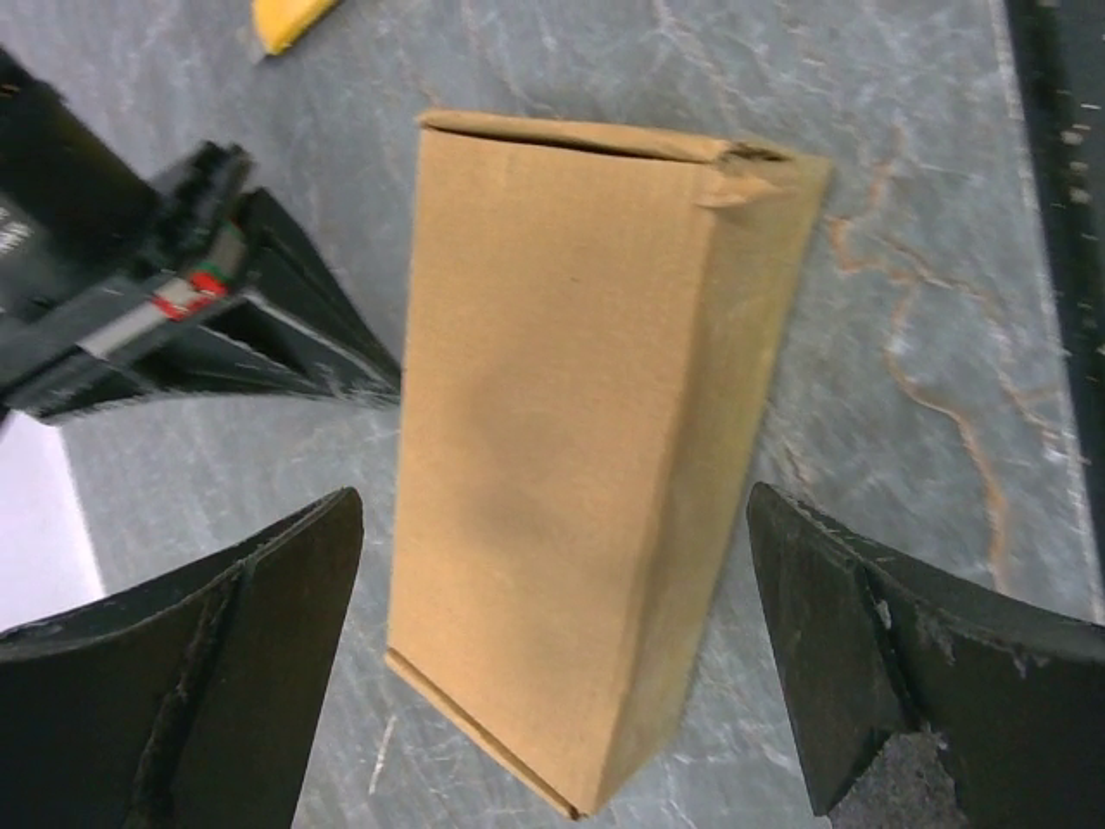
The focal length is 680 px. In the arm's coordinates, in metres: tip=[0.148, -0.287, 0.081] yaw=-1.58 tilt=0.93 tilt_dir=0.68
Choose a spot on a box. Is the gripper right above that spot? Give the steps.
Box: pixel (605, 272)
Where the gripper would land: (603, 482)
Offset right in the picture ≈ 0.001 m
Offset up in the picture ≈ 0.050 m
Picture right, in the arm's axes = (cos(yaw), sin(yaw)) = (cos(-1.58), sin(-1.58)) = (-0.009, -1.000)
Picture up, in the arm's axes = (-sin(yaw), cos(yaw)) = (1.000, -0.009)
Move = offset right * picture right + offset up * picture up = 0.001 * (-0.009, -1.000) + 0.050 * (1.000, -0.009) = (0.050, -0.001) m
New position = tip + move = (0.148, -0.287) + (0.050, -0.001) = (0.198, -0.288) m
Length of the move = sqrt(0.050^2 + (-0.001)^2) = 0.050 m
Lined up (within 0.02 m)? 0.050 >= 0.02, so no
